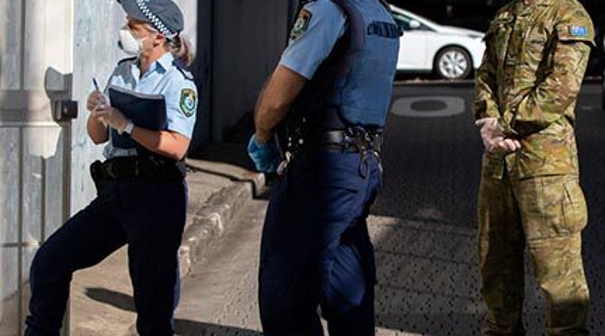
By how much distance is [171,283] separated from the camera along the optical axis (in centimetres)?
759

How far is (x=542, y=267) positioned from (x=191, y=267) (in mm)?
4038

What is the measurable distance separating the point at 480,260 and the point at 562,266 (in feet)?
1.61

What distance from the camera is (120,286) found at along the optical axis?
10.5m

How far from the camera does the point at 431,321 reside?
9914mm

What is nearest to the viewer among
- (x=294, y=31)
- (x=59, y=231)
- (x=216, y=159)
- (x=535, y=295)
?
(x=294, y=31)

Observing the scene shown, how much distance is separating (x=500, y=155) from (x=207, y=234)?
466 cm

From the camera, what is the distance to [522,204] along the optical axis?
7887 millimetres

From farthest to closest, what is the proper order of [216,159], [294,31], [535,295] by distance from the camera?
[216,159] > [535,295] > [294,31]

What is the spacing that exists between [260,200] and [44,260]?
7.42 meters

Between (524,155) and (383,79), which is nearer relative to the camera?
(383,79)

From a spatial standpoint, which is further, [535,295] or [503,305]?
[535,295]

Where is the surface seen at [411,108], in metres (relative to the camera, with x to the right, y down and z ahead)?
(1.38, -0.74, 22.16)

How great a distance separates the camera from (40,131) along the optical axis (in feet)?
26.0

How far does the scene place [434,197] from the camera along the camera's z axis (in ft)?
48.5

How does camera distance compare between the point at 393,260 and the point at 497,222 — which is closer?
the point at 497,222

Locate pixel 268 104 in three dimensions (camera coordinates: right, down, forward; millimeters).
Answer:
(-123, -230, 6450)

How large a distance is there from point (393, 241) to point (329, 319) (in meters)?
6.02

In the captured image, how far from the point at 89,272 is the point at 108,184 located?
3.26 metres

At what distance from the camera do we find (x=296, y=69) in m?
6.37

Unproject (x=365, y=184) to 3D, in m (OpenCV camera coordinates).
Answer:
(0.24, 0.06, 6.59)

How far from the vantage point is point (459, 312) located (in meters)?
10.2

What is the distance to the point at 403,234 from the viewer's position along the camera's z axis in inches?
511
